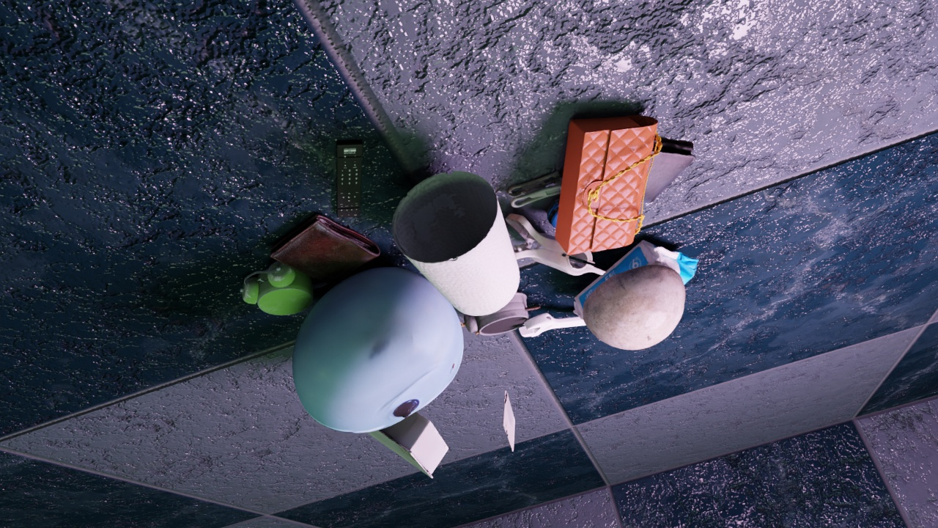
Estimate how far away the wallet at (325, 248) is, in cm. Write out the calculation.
Endpoints: (271, 256), (379, 249)
Physical span ≈ 15.2 cm
Span in the image = √((379 - 271)² + (256 - 249)²) = 108 px
Focal length ≈ 670 px
Distance = focal length · physical span / span in the image = 670 · 15.2 / 108 = 94.3 cm
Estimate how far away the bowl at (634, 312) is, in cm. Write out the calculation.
Endpoints: (582, 309), (684, 308)
Physical span ≈ 16.9 cm
Span in the image = √((684 - 582)² + (309 - 308)²) = 102 px
Distance = focal length · physical span / span in the image = 670 · 16.9 / 102 = 111.0 cm
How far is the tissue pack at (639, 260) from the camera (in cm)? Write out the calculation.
Endpoints: (576, 296), (698, 261)
Physical span ≈ 22.1 cm
Span in the image = √((698 - 576)² + (296 - 261)²) = 127 px
Distance = focal length · physical span / span in the image = 670 · 22.1 / 127 = 116.6 cm
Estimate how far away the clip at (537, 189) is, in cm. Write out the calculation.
Endpoints: (508, 194), (560, 176)
Physical span ≈ 7.5 cm
Span in the image = √((560 - 508)² + (194 - 176)²) = 55 px
Distance = focal length · physical span / span in the image = 670 · 7.5 / 55 = 91.4 cm
